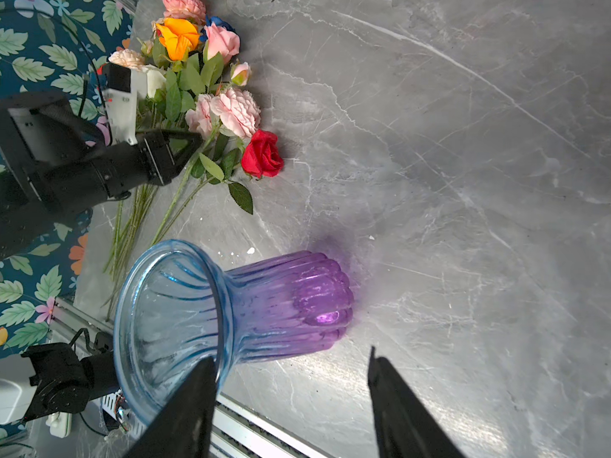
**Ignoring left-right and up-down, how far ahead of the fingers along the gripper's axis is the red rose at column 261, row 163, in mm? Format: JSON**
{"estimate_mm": 317}

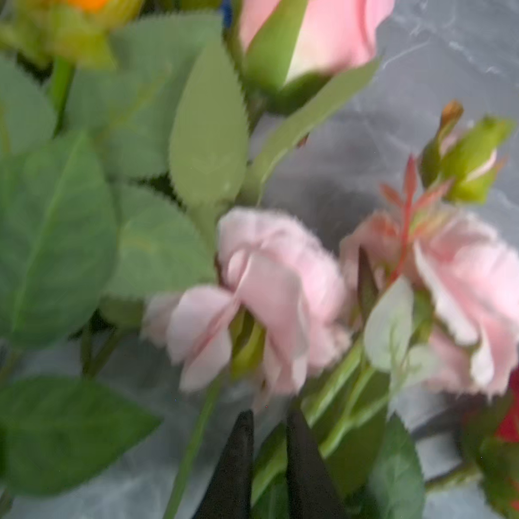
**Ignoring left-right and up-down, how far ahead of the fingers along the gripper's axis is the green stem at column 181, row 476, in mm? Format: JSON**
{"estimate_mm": 9}

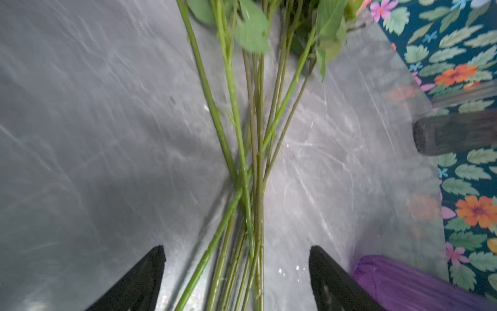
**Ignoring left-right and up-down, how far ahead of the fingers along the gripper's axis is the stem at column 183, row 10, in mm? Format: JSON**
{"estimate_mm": 136}

